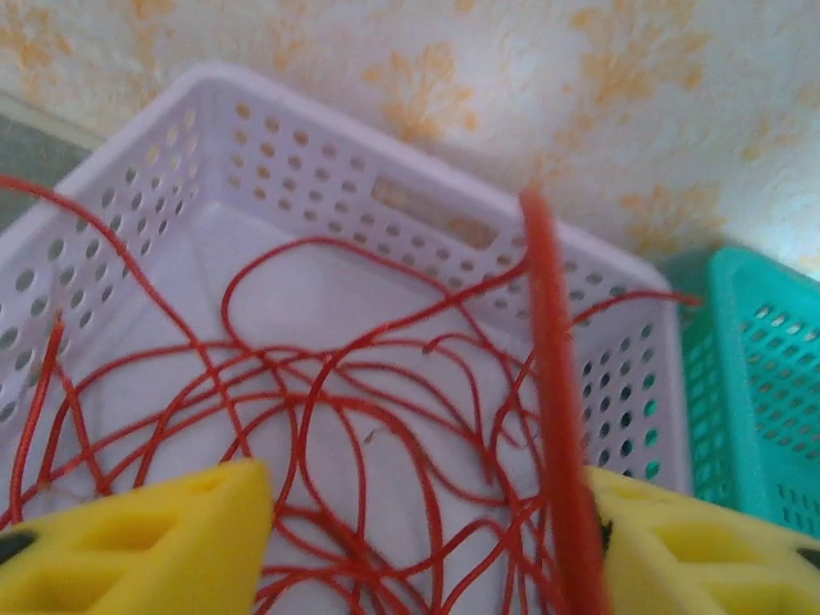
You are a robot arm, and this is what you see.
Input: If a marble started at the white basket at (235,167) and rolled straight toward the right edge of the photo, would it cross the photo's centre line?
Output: yes
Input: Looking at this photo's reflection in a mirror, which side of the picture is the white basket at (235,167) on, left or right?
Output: right
